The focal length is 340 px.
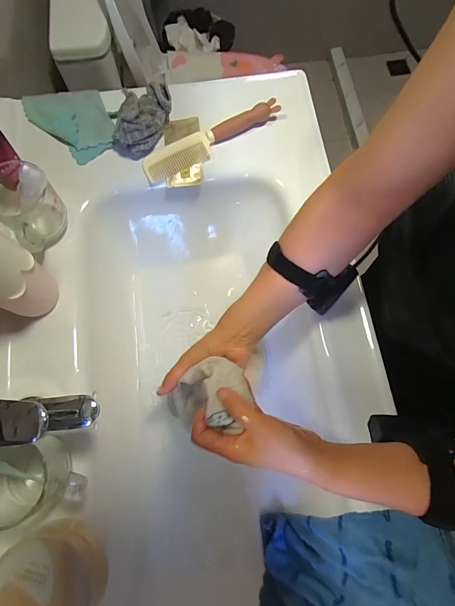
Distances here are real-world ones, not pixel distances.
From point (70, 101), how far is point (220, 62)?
807 mm

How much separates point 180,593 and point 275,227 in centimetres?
53.2

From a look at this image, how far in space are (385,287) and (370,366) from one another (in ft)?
0.340

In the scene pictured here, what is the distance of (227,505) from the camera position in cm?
49.7

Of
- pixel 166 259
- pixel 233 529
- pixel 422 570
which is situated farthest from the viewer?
pixel 166 259

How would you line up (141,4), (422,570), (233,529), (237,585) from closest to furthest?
(422,570), (237,585), (233,529), (141,4)

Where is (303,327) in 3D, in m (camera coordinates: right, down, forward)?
(0.106, 0.034, 0.470)

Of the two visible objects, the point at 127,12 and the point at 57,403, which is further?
the point at 127,12

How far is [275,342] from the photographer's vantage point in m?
0.478

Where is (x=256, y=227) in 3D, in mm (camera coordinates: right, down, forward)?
(49, -126, 567)

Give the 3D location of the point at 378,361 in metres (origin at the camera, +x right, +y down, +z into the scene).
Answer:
(0.195, 0.076, 0.436)

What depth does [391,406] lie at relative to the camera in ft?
1.361

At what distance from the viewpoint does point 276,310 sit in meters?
0.389

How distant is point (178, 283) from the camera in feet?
1.894

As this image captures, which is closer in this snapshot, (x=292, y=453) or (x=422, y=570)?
(x=292, y=453)

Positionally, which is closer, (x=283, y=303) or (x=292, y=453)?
(x=292, y=453)

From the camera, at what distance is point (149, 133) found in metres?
0.497

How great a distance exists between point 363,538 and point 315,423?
130 millimetres

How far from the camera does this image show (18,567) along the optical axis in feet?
1.070

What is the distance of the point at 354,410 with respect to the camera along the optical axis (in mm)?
430

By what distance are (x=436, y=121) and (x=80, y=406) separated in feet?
1.204

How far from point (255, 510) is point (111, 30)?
94.1 centimetres

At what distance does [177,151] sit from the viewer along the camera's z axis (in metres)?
0.517
